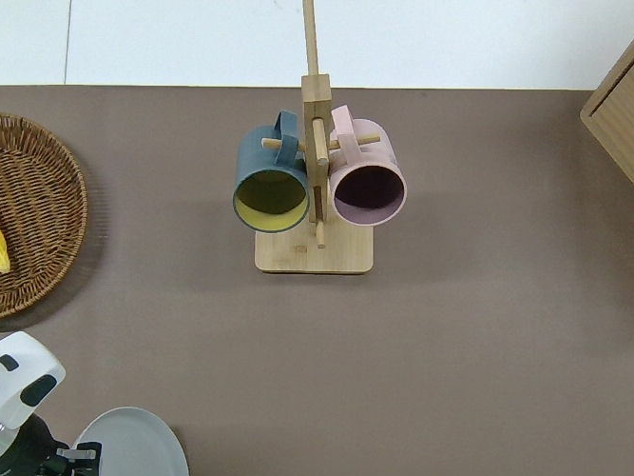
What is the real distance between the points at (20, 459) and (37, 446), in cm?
2.0
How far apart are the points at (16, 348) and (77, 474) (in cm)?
17.0
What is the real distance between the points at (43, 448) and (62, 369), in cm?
8.5
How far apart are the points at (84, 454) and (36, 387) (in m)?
0.104
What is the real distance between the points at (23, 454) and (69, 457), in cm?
5.7
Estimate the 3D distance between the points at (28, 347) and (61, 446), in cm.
11.1
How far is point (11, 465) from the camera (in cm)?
57.7
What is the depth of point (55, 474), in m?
0.646
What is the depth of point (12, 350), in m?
0.576
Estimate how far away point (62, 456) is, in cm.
63.1
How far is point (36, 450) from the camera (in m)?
0.597
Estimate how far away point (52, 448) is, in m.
0.619
